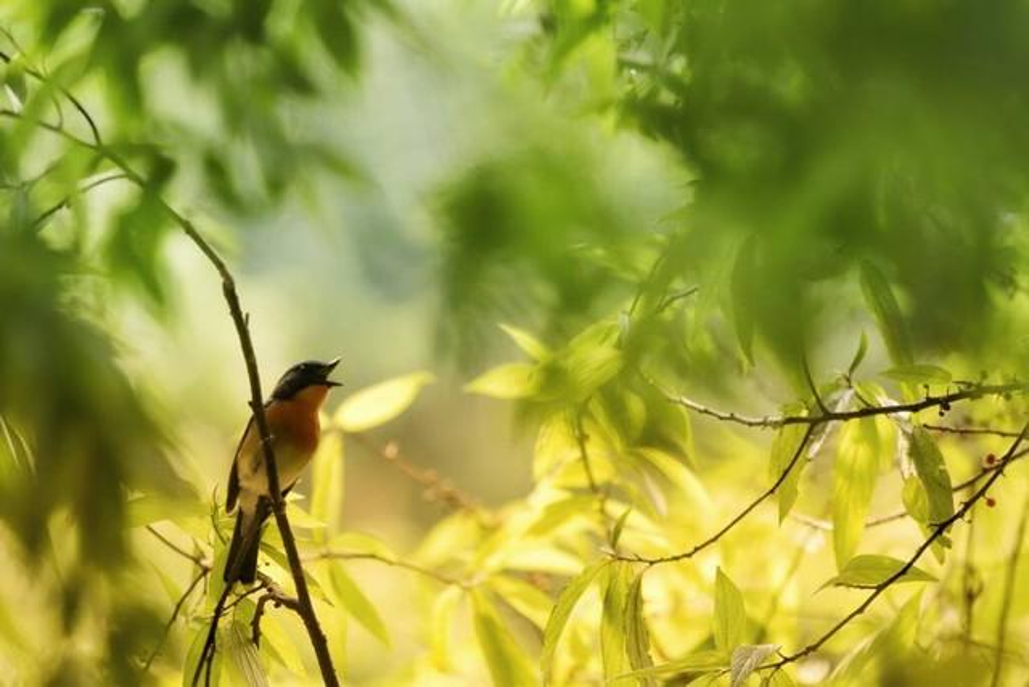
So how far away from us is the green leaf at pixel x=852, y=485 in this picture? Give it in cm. Around 110.2 cm.
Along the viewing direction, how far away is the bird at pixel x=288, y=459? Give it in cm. 126.8 cm, roughly.
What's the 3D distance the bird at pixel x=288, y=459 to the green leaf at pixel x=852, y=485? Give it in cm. That's roughly 37.2 cm.
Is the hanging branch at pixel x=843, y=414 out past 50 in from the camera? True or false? False.
